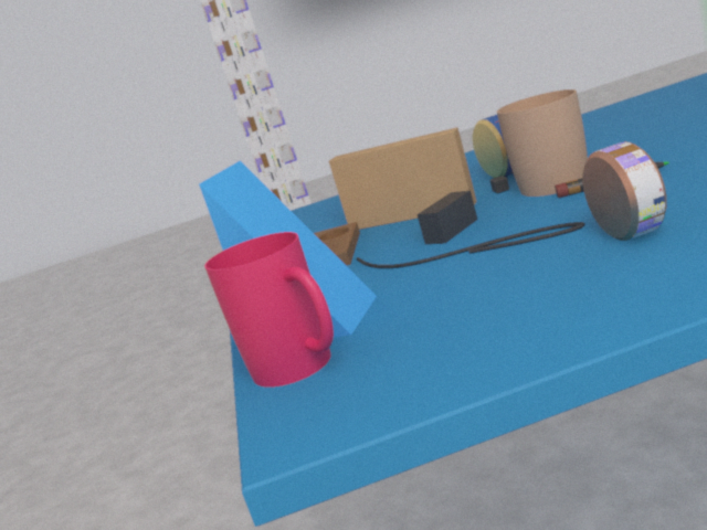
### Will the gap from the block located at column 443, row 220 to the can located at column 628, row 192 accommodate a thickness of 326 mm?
No.

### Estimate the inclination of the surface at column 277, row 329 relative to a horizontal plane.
87°.

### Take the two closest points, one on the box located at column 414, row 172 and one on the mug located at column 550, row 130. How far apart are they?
50 mm.

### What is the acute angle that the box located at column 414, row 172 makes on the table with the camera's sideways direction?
20°.

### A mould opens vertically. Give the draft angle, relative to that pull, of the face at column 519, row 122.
0°.

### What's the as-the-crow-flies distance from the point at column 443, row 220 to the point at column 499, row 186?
168 mm.

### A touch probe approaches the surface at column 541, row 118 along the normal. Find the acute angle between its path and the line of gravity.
90°.

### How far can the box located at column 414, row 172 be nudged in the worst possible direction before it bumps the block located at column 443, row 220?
46 mm.

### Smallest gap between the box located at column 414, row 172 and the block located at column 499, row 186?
29 mm.

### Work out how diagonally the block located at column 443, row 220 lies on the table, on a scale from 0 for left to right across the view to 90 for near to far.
51°.

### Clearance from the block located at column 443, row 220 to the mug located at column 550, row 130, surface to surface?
75 mm.

